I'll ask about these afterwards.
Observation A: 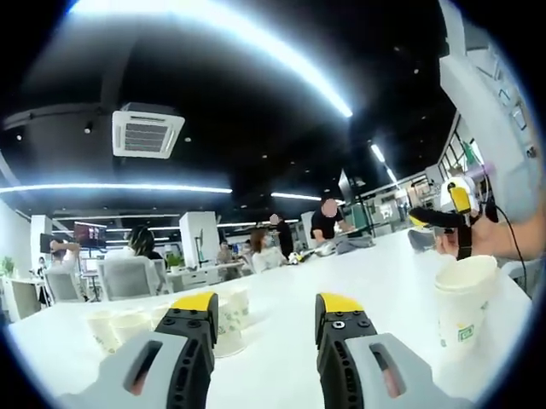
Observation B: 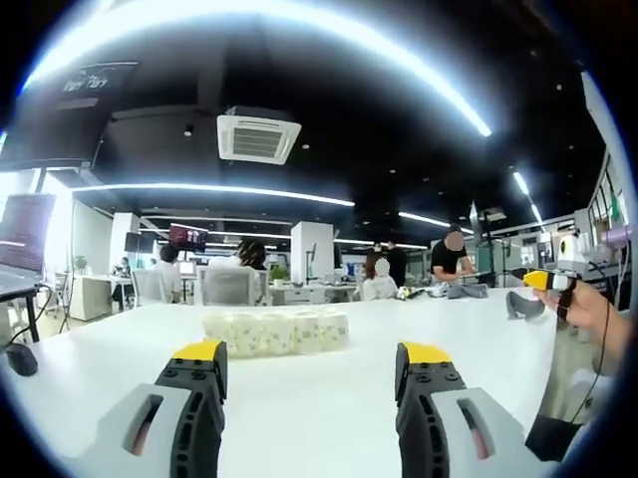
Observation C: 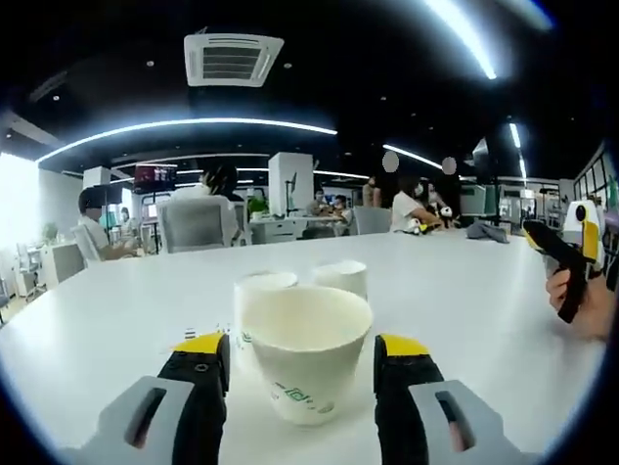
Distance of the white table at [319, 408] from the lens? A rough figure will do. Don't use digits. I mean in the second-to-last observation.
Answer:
twenty-one centimetres
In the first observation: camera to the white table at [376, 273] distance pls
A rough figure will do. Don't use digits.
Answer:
forty-six centimetres
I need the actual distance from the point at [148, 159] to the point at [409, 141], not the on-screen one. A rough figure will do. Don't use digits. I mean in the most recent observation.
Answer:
six hundred eighty-four centimetres
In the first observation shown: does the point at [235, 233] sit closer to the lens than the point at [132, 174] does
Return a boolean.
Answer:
false
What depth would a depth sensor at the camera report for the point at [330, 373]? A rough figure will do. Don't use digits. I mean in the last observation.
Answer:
seven centimetres
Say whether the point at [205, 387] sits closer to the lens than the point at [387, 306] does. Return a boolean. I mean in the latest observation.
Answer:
true
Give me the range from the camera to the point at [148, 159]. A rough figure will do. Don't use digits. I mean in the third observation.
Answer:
four hundred thirty centimetres
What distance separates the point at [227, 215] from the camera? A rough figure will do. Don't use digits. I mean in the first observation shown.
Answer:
five hundred sixty-four centimetres
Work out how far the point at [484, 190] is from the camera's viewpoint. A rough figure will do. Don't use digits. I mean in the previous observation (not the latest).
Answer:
three hundred thirty-seven centimetres
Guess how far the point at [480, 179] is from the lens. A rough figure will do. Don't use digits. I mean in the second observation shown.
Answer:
three hundred two centimetres
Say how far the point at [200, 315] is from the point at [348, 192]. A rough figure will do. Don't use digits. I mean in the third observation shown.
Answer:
five hundred sixty-six centimetres
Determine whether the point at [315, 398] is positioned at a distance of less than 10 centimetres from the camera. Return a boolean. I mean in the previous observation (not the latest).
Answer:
false
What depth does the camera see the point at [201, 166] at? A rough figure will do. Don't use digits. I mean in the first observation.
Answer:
three hundred thirty centimetres
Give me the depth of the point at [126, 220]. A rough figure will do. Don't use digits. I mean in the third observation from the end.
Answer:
four hundred fifty centimetres
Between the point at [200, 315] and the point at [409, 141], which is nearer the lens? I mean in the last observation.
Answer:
the point at [200, 315]
